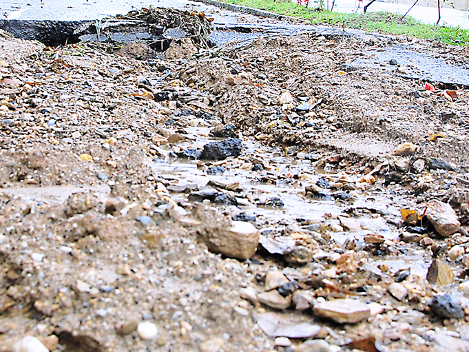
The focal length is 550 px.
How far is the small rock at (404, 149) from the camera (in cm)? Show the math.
Edge pixels: (391, 154), (418, 147)
True size ~ 14.9 cm
Size in pixels = sqrt((418 - 391)**2 + (154 - 147)**2) = 28 px
Depth = focal length * true size / size in pixels = 550 * 14.9 / 28 = 292.7 cm
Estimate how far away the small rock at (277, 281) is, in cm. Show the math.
Edge pixels: (264, 281), (289, 281)
True size ~ 7.6 cm
Size in pixels = 289 - 264 = 25 px
Depth = focal length * true size / size in pixels = 550 * 7.6 / 25 = 167.2 cm
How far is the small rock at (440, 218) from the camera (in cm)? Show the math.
Edge pixels: (430, 200), (454, 233)
True size ~ 16.3 cm
Size in pixels = sqrt((454 - 430)**2 + (233 - 200)**2) = 41 px
Depth = focal length * true size / size in pixels = 550 * 16.3 / 41 = 218.7 cm
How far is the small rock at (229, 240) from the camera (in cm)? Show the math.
Edge pixels: (205, 242), (258, 242)
True size ~ 17.6 cm
Size in pixels = 258 - 205 = 53 px
Depth = focal length * true size / size in pixels = 550 * 17.6 / 53 = 182.6 cm
